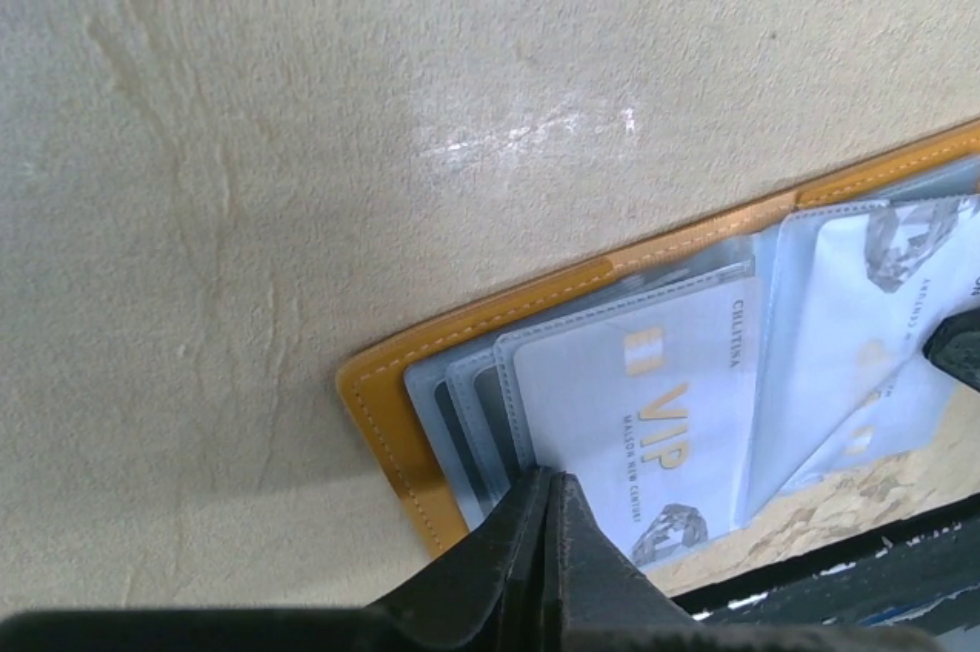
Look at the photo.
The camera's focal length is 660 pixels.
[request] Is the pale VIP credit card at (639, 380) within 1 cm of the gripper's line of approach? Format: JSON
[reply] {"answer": false}
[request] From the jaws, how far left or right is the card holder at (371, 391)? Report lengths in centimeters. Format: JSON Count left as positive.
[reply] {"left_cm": 3}
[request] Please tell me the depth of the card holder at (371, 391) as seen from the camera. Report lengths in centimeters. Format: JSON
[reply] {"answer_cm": 13}
